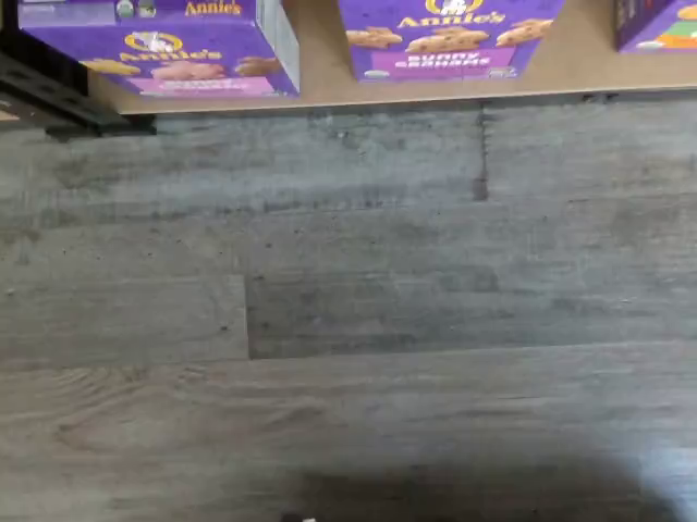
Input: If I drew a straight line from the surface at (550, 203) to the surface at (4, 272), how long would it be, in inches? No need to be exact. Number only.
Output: 21
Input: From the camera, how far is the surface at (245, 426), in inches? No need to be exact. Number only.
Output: 25
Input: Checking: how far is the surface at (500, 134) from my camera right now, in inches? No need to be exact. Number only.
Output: 25
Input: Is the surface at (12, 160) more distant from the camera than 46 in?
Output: no
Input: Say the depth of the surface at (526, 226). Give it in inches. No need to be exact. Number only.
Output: 25
